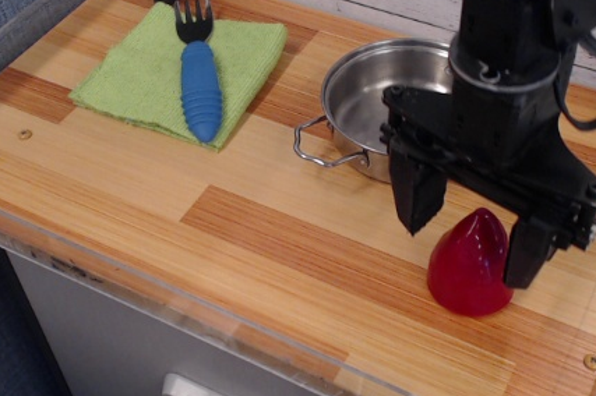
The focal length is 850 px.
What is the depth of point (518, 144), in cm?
32.7
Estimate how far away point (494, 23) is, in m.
0.290
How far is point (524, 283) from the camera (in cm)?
35.8
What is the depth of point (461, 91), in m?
0.320
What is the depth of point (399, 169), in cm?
36.8
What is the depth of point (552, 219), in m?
0.330
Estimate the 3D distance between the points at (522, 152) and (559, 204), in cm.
2.4
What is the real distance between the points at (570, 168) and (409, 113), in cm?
6.8
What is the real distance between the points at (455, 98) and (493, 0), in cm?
4.9
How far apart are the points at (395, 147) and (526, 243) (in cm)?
6.8
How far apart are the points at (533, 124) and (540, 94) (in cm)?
1.5
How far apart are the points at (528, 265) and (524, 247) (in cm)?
1.0
